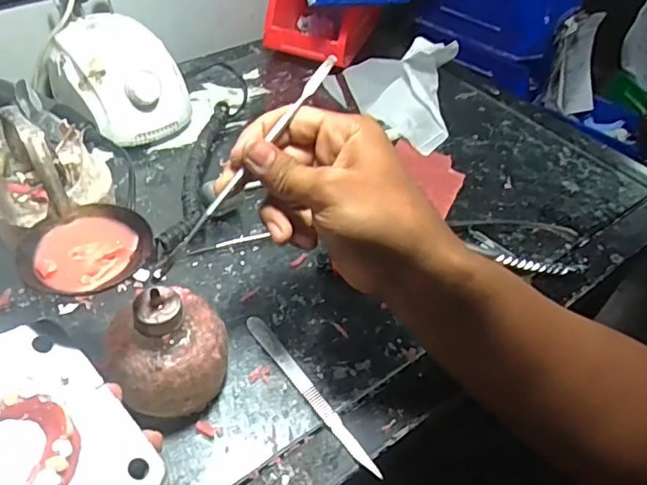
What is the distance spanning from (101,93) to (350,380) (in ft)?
1.110

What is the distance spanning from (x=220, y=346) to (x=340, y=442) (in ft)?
0.316

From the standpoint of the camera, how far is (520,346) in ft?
1.087

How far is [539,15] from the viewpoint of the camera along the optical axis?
0.772 metres

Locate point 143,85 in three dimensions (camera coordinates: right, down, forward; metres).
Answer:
(-0.163, -0.141, 0.490)

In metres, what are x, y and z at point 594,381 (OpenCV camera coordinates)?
(0.159, 0.082, 0.338)

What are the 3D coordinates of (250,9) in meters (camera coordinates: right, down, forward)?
(-0.094, -0.299, 0.705)

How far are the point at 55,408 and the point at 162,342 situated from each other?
75 mm

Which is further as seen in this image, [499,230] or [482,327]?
[499,230]

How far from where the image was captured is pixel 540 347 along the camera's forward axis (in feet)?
1.080

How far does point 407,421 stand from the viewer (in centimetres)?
36.8

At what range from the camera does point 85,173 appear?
38.6 centimetres

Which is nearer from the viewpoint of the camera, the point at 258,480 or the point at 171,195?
the point at 258,480

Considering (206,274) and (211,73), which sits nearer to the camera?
(206,274)

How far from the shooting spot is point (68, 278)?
0.291m

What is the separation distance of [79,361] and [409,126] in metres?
0.404

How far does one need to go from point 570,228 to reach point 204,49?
0.473 meters

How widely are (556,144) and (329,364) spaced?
372 mm

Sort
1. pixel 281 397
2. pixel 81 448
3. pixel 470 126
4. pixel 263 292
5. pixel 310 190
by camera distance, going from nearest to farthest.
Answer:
pixel 81 448 → pixel 310 190 → pixel 281 397 → pixel 263 292 → pixel 470 126

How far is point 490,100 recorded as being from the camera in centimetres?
64.8

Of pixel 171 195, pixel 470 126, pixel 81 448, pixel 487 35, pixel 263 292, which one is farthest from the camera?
pixel 487 35

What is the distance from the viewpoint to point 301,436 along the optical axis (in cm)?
35.0

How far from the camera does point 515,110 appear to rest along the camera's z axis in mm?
635
